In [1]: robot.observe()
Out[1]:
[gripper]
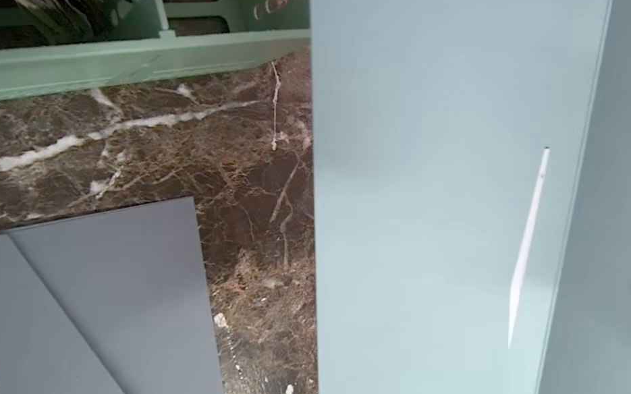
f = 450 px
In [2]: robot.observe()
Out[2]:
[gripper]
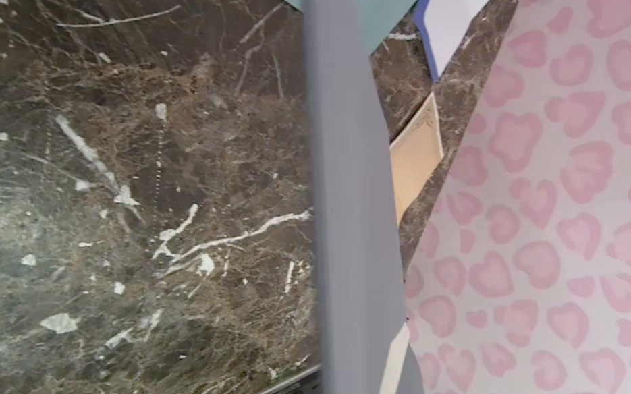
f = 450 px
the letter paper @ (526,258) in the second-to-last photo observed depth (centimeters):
17.6
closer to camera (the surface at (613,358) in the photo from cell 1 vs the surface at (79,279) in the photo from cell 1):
surface at (613,358) in the photo from cell 1
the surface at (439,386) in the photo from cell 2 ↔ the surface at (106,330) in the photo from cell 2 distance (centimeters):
62.6
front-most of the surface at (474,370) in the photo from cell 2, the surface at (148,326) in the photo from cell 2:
surface at (148,326) in the photo from cell 2
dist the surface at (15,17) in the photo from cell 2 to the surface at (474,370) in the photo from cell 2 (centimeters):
75.1
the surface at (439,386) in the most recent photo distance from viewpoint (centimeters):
78.7
